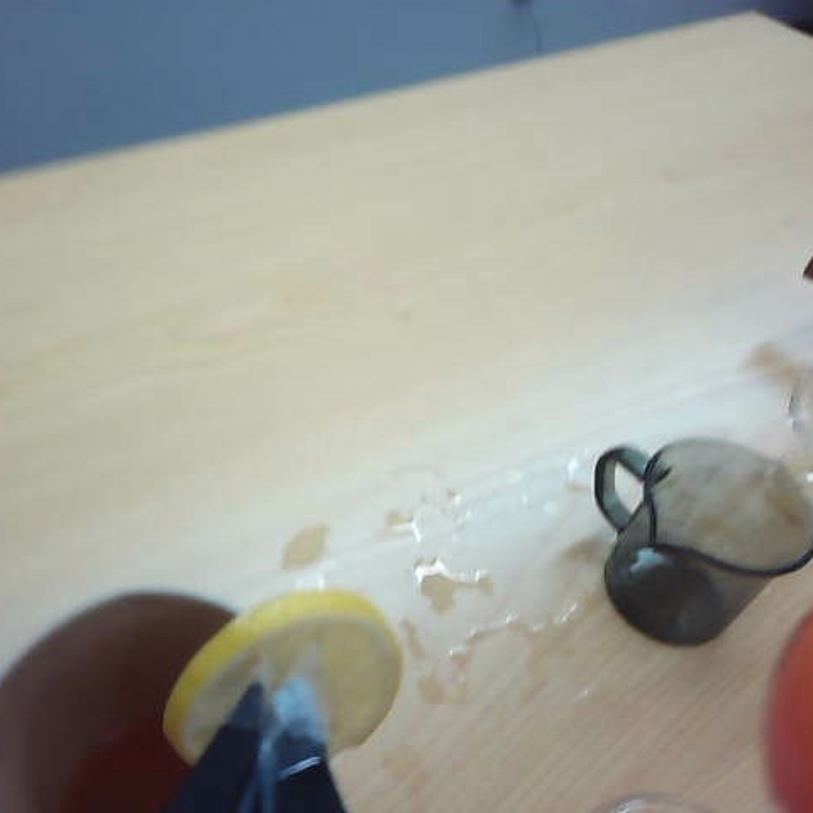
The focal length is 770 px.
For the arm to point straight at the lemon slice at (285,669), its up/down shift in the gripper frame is 0.06 m down.
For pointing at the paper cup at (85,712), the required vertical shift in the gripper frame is down.
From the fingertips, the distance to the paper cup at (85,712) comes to 0.13 m.
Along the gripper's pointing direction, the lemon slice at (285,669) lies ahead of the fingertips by 0.06 m.
